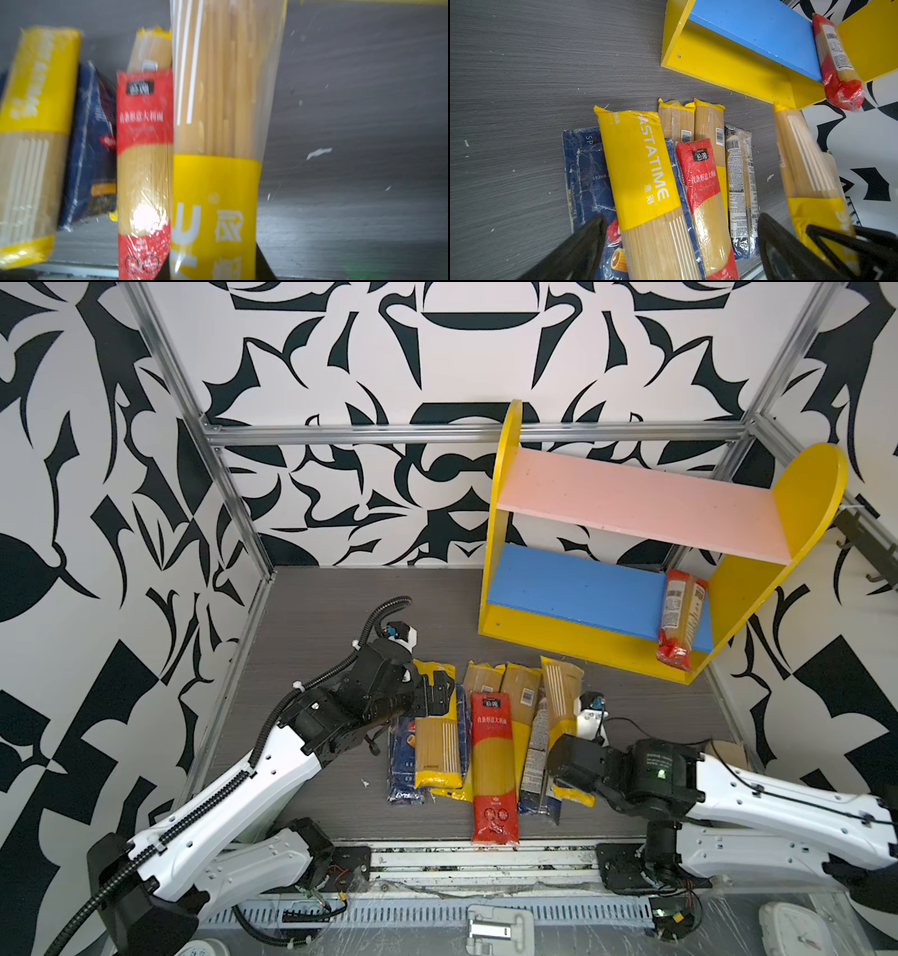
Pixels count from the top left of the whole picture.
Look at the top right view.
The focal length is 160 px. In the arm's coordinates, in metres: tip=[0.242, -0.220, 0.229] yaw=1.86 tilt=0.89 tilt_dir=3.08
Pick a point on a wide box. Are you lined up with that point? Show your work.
Wide box: at (585, 170)
Going straight down, the gripper lands at: (643, 210)
Error right in the image ≈ -0.069 m
Error up in the image ≈ 0.044 m
Image right, in the arm's axes = (cos(yaw), sin(yaw)) = (cos(1.86), sin(1.86)) = (-0.285, 0.958)
Image up, in the arm's axes = (-sin(yaw), cos(yaw)) = (-0.958, -0.285)
Move = error right · image right + error up · image up = -0.069 · (-0.285, 0.958) + 0.044 · (-0.958, -0.285) = (-0.022, -0.079) m
New position = tip + move = (0.242, -0.220) + (-0.022, -0.079) = (0.220, -0.299) m
Distance to move = √((-0.022)² + (-0.079)²) = 0.082 m
Lined up (within 0.02 m)? 0.082 ≥ 0.02, so no
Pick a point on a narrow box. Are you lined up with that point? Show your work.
Narrow box: at (674, 157)
Going straight down, the gripper lands at: (643, 210)
Error right in the image ≈ 0.053 m
Error up in the image ≈ 0.070 m
Image right, in the arm's axes = (cos(yaw), sin(yaw)) = (cos(1.86), sin(1.86)) = (-0.285, 0.958)
Image up, in the arm's axes = (-sin(yaw), cos(yaw)) = (-0.958, -0.285)
Move = error right · image right + error up · image up = 0.053 · (-0.285, 0.958) + 0.070 · (-0.958, -0.285) = (-0.082, 0.031) m
New position = tip + move = (0.242, -0.220) + (-0.082, 0.031) = (0.160, -0.189) m
Distance to move = √((-0.082)² + 0.031²) = 0.088 m
Lined up (within 0.02 m)? 0.088 ≥ 0.02, so no
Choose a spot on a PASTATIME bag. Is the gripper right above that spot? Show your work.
PASTATIME bag: at (643, 170)
Going straight down, the gripper lands at: (643, 210)
Error right in the image ≈ -0.001 m
Error up in the image ≈ 0.044 m
Image right, in the arm's axes = (cos(yaw), sin(yaw)) = (cos(1.86), sin(1.86)) = (-0.285, 0.958)
Image up, in the arm's axes = (-sin(yaw), cos(yaw)) = (-0.958, -0.285)
Move = error right · image right + error up · image up = -0.001 · (-0.285, 0.958) + 0.044 · (-0.958, -0.285) = (-0.042, -0.013) m
New position = tip + move = (0.242, -0.220) + (-0.042, -0.013) = (0.200, -0.233) m
Distance to move = √((-0.042)² + (-0.013)²) = 0.044 m
Lined up (within 0.02 m)? 0.044 ≥ 0.02, so no
